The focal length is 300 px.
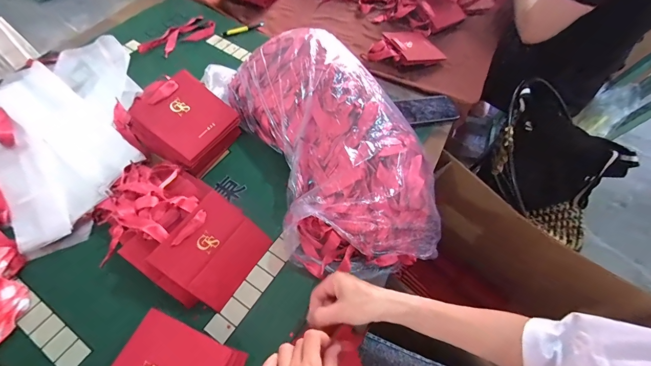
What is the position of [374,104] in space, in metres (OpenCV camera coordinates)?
(0.088, -0.140, 0.545)

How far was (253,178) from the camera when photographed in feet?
1.992

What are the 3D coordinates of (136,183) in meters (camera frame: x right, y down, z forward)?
(-0.325, 0.000, 0.526)

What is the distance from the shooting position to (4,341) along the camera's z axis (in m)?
0.437

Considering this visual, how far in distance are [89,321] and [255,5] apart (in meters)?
0.875

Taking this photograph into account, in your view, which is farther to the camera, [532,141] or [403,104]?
[532,141]

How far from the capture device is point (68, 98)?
2.174 ft

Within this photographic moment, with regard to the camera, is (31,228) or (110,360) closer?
(110,360)

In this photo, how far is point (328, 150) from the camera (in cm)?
53.9

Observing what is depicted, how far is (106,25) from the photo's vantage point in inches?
32.74

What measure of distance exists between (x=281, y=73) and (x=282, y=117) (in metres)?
0.089

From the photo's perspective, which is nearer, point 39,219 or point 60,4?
point 39,219

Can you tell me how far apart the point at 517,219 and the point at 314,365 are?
593mm

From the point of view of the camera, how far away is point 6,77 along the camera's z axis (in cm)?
69.1

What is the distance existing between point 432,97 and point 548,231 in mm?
500

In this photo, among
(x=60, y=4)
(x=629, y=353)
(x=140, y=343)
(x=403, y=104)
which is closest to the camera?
(x=629, y=353)

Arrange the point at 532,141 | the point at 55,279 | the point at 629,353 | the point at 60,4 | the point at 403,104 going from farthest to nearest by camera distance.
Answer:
1. the point at 60,4
2. the point at 532,141
3. the point at 403,104
4. the point at 55,279
5. the point at 629,353

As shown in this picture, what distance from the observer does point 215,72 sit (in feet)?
2.161

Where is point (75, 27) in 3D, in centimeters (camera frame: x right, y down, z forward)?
(-131.4, -81.6, 160.2)

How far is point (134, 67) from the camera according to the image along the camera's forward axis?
0.731 metres

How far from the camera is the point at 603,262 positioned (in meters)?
1.064

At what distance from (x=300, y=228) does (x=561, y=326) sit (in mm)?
377

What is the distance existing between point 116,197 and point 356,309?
0.428 m
